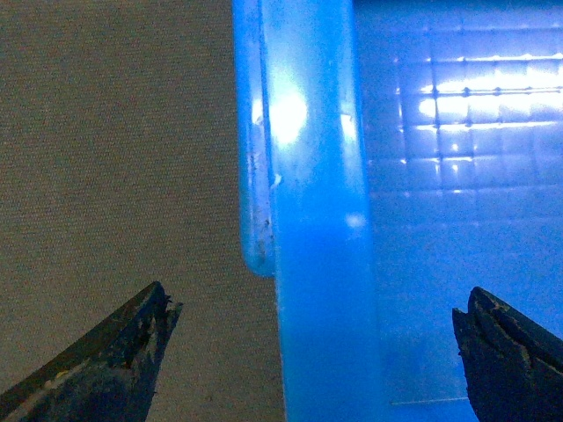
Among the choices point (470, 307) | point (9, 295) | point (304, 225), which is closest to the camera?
point (304, 225)

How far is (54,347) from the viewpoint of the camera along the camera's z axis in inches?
8.38

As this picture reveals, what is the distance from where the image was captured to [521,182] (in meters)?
0.226

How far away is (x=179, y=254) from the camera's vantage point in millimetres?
221

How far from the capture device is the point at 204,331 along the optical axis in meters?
0.218

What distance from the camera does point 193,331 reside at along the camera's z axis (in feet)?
0.713

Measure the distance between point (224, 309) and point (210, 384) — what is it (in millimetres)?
46

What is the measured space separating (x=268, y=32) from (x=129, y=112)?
0.193 meters

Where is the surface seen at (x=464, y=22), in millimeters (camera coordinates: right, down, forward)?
(114, -129, 231)

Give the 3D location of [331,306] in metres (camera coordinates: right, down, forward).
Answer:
(0.008, 0.016, 0.066)

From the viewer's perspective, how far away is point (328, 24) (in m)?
0.064

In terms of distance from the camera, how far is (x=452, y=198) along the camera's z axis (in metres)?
0.222

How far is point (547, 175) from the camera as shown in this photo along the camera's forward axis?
0.227 metres

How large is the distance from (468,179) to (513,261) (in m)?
0.057

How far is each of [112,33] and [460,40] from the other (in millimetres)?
226

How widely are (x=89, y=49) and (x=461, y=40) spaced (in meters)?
0.240

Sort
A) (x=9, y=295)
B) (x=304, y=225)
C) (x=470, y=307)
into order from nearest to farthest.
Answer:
(x=304, y=225), (x=470, y=307), (x=9, y=295)

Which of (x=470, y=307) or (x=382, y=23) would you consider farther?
(x=382, y=23)

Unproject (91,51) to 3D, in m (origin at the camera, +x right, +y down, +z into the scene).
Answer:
(-0.129, -0.109, 0.229)

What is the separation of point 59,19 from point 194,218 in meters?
0.158

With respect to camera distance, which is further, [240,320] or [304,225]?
[240,320]

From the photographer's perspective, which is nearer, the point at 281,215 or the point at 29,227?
the point at 281,215

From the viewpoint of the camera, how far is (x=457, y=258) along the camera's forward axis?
214 mm
